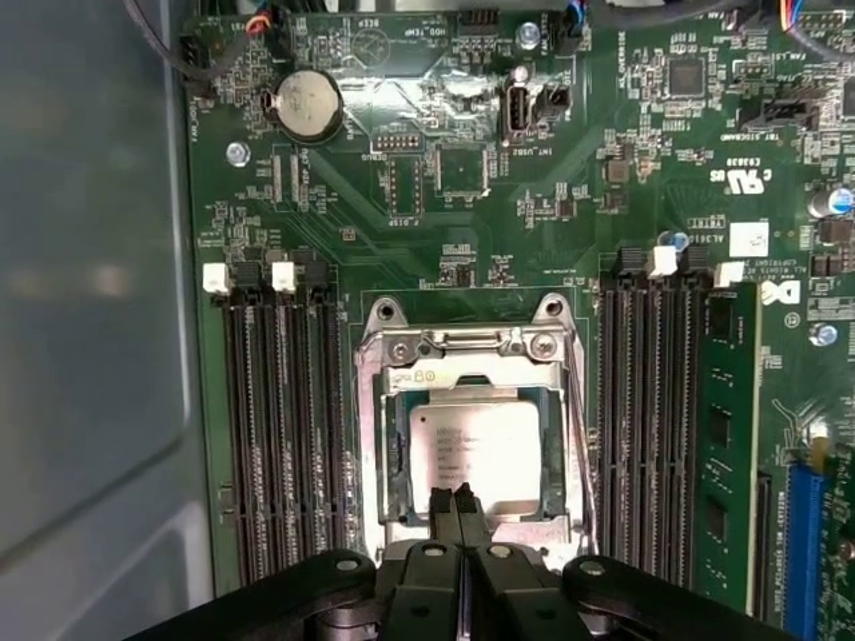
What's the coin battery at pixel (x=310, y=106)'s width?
2.2 centimetres.
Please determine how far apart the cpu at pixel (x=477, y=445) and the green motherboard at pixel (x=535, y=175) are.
9.1 centimetres.
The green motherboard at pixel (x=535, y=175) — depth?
17.5 centimetres.
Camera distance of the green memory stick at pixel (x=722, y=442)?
16.4 centimetres.
